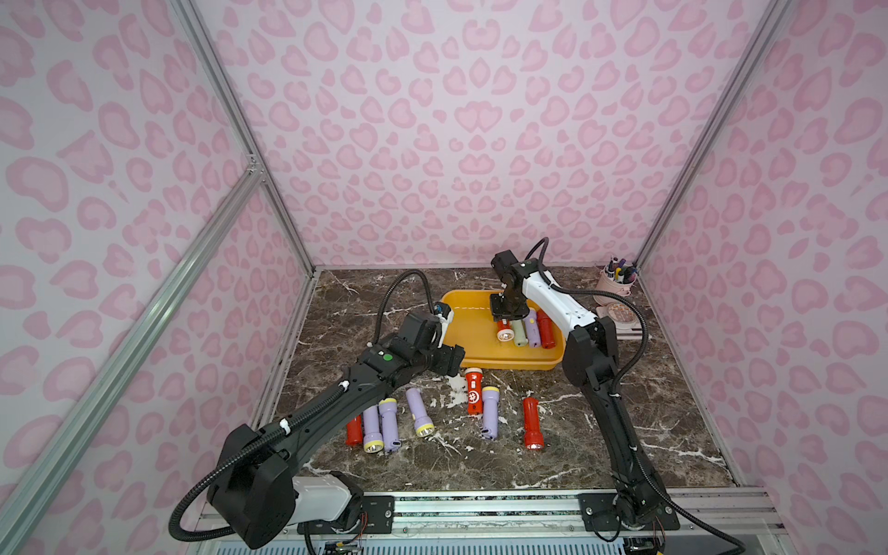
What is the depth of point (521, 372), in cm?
96.2
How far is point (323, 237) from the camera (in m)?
1.175
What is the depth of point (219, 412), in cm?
83.0
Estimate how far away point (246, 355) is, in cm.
92.9
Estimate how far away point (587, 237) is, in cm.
118.1
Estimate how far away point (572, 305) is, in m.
0.700
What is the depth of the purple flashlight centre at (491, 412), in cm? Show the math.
Edge pixels: (491, 386), (491, 438)
Physical size: about 12.5 cm
Apparent size = 438 - 386 = 52 px
Focal length: about 350 px
Depth = focal length * physical size / apparent size = 350 * 12.5 / 52 = 84.1 cm
